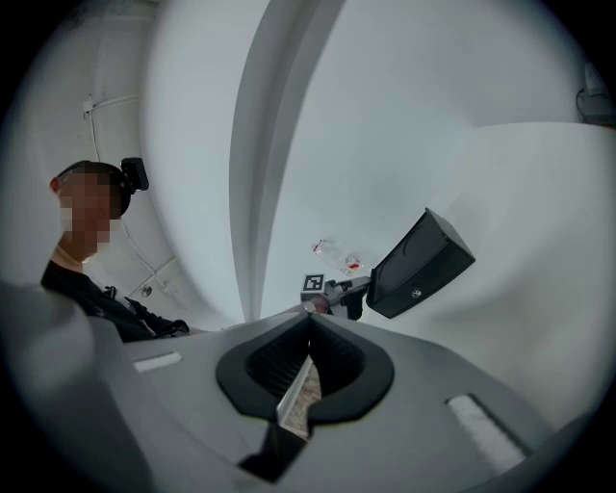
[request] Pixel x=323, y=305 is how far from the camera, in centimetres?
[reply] 33
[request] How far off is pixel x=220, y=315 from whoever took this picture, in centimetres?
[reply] 236
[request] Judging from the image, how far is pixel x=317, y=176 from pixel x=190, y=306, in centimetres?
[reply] 327
